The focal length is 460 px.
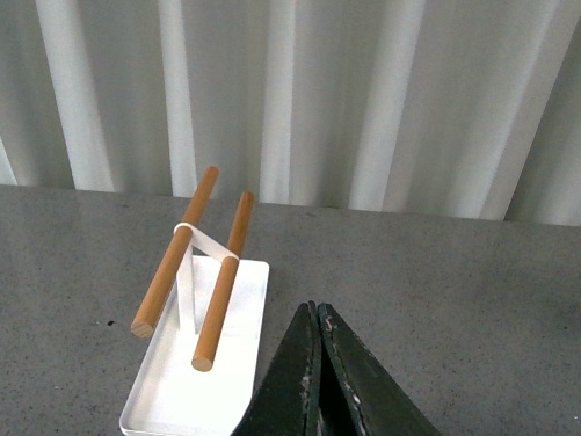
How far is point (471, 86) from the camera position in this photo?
0.642m

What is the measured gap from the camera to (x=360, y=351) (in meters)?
0.082

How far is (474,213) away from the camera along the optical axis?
28.41 inches

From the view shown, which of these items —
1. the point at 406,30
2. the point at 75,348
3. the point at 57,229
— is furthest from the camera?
the point at 57,229

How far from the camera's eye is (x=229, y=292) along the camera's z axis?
1.213ft

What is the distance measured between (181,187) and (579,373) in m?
0.557

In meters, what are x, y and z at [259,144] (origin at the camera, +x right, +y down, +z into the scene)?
(-0.047, -0.109, 0.687)

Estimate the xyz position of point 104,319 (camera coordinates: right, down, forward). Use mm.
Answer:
(-197, 108, 479)

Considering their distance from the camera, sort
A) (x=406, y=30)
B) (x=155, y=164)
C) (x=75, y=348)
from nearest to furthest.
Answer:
1. (x=75, y=348)
2. (x=406, y=30)
3. (x=155, y=164)

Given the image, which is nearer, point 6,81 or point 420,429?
point 420,429

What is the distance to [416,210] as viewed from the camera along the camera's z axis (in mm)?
747

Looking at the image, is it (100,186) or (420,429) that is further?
(100,186)

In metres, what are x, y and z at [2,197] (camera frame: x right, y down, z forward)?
(-0.435, -0.031, 0.674)

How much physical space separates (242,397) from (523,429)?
248 mm

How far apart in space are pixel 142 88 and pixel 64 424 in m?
0.455

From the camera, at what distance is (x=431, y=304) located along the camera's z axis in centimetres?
54.6

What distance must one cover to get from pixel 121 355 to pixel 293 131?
36.8cm

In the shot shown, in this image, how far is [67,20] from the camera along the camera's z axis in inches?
22.39

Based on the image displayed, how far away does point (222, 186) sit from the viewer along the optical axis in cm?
71.8

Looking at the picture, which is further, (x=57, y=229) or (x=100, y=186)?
(x=100, y=186)

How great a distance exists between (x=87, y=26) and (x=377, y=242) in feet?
1.574

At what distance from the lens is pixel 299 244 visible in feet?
2.076

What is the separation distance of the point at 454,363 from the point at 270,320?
191 millimetres
